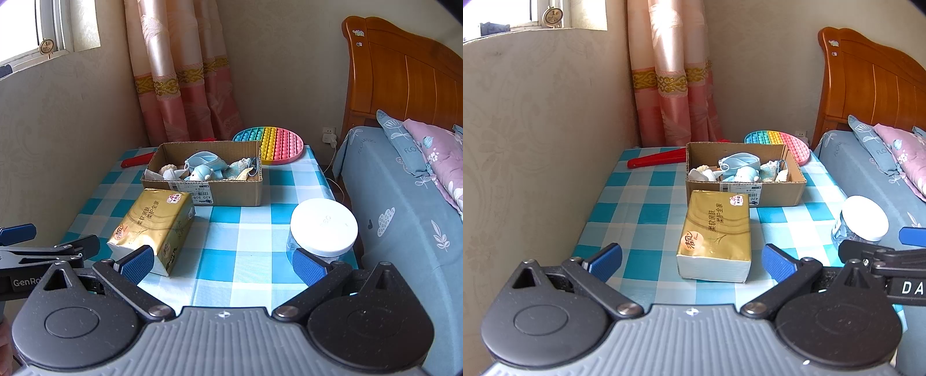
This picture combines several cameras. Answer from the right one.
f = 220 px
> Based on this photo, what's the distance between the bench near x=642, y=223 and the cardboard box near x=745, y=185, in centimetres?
19.7 centimetres
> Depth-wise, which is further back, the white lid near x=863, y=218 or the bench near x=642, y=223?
the bench
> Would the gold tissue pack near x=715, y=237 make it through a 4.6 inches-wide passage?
yes
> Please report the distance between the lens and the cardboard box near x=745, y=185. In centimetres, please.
36.6 centimetres
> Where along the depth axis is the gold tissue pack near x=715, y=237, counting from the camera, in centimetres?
27.9 centimetres
